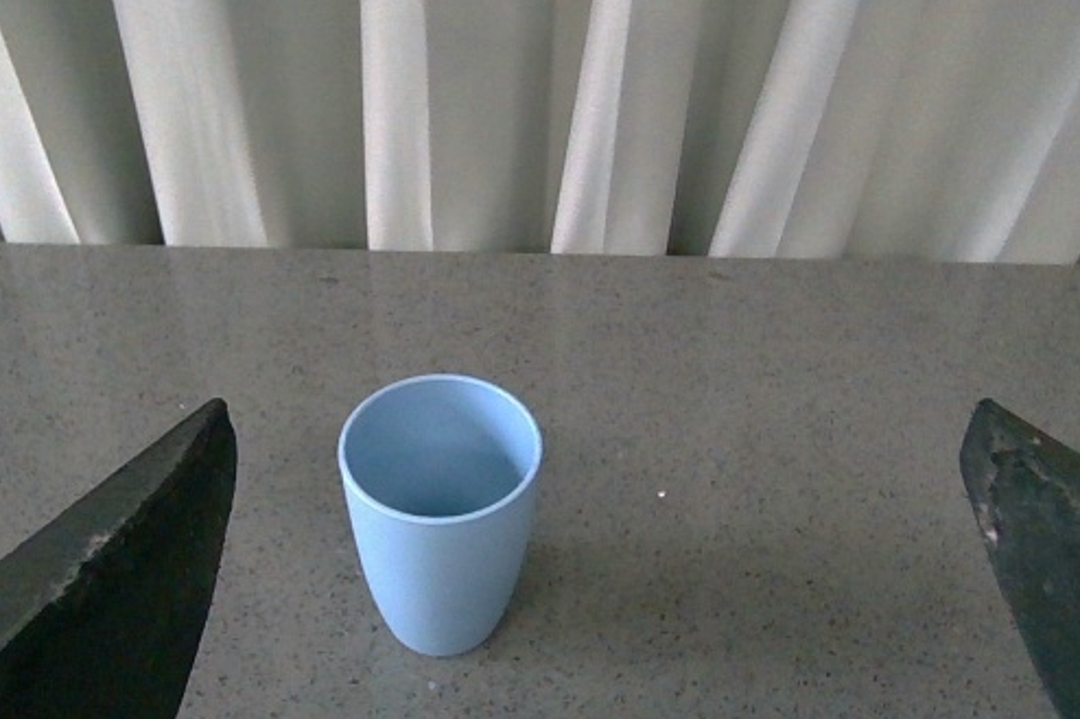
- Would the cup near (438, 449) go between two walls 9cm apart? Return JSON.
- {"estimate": true}
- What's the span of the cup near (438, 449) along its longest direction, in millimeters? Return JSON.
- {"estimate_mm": 119}
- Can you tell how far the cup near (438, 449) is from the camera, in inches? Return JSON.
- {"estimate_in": 15.3}
